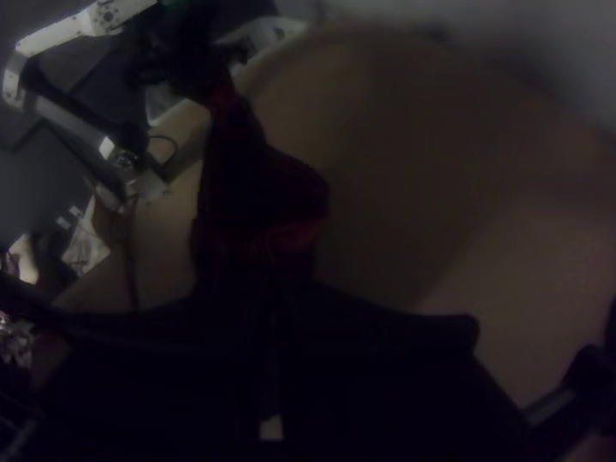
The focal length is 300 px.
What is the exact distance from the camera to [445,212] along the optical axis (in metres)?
0.33

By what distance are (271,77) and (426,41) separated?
1.232ft

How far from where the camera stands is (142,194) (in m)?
0.50

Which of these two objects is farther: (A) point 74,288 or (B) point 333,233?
(A) point 74,288

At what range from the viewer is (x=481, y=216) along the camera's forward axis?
0.31 meters

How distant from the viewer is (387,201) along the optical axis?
361 mm

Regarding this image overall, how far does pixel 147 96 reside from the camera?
843 mm

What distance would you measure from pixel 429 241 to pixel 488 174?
12.9 centimetres

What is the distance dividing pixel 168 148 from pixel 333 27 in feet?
1.82

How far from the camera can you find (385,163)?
1.281 feet

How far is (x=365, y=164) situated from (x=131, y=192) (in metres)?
0.47

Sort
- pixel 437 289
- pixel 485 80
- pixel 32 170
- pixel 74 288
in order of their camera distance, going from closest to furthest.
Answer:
pixel 437 289
pixel 485 80
pixel 74 288
pixel 32 170

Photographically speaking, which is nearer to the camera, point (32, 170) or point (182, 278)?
point (182, 278)

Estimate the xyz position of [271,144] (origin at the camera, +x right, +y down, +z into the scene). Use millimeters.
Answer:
(-61, -148, 486)

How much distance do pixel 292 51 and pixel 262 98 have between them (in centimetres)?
21.4

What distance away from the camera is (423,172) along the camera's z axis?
363 millimetres

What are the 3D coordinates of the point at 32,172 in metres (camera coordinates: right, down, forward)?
(-1.781, -0.320, 1.248)

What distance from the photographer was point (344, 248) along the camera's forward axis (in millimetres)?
348

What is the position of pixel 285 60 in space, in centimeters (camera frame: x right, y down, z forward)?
(-4.9, -42.4, 64.5)

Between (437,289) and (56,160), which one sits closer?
(437,289)

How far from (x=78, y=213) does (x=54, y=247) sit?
35.5 centimetres

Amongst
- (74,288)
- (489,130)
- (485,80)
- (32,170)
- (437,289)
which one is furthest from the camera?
(32,170)

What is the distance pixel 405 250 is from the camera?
322mm
